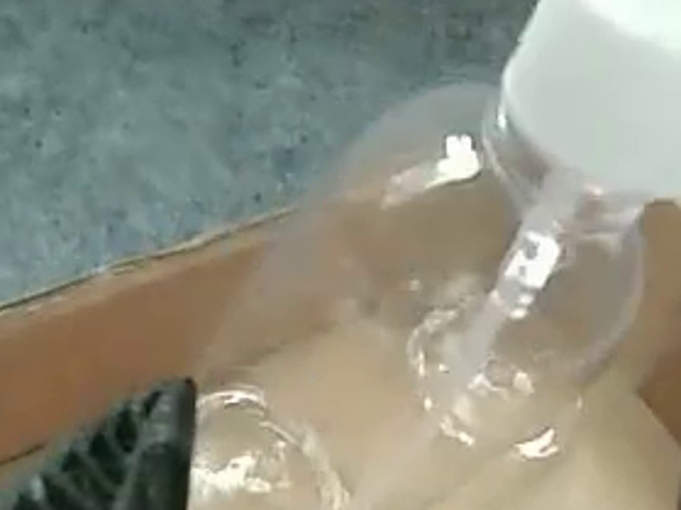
Guess how far point [179, 98] is from the lens.
Answer:
The camera is 24.9 cm from point [179, 98].
Guess how far point [264, 233] is from the lens.
Answer:
The camera is 18.5 cm from point [264, 233].
Guess how far point [638, 128] is from the lens.
Answer:
The camera is 10.1 cm from point [638, 128].
Guess how far point [23, 316] is from the lens.
Answer:
The camera is 16.0 cm from point [23, 316].
Guess how far point [145, 430] is from the lens.
Answer:
The camera is 11.1 cm from point [145, 430].
Guess how far point [37, 201] is from the lens.
Answer:
The camera is 22.0 cm from point [37, 201].
